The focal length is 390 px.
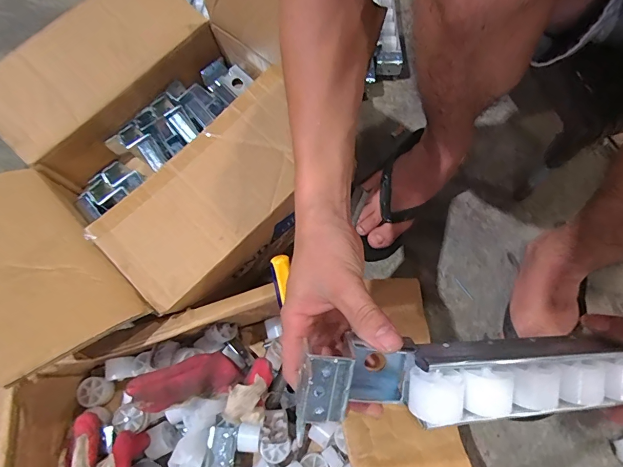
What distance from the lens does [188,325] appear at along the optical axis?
41.9 centimetres

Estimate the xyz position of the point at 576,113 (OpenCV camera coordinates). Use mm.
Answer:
(299, -135, 430)

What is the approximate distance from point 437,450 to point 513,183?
16.32 inches

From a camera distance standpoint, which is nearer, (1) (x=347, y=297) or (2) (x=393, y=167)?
(1) (x=347, y=297)

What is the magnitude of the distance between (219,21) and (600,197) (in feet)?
1.583

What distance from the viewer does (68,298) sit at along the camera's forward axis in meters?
0.392

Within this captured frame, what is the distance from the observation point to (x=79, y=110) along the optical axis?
1.723 feet

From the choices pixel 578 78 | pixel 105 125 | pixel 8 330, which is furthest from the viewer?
pixel 105 125

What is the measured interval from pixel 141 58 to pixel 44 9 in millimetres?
579

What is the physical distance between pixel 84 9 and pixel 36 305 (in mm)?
385

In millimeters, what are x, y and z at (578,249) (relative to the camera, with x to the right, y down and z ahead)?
(281, 17, 403)

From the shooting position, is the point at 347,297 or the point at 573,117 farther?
the point at 573,117

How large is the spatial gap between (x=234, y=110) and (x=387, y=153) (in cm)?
27.9

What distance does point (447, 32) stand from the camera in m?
0.271

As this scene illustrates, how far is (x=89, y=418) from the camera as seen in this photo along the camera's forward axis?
1.425 ft

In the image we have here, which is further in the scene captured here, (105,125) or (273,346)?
(105,125)

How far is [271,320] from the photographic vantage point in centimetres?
49.6

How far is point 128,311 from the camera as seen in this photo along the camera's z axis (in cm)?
39.6

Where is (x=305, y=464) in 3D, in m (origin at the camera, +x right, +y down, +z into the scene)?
(-0.007, 0.262, 0.439)

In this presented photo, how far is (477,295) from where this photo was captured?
0.536 metres

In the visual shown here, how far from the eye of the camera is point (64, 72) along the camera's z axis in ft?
1.679

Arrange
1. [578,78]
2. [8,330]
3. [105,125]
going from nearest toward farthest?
[8,330]
[578,78]
[105,125]

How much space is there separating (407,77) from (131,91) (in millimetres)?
457
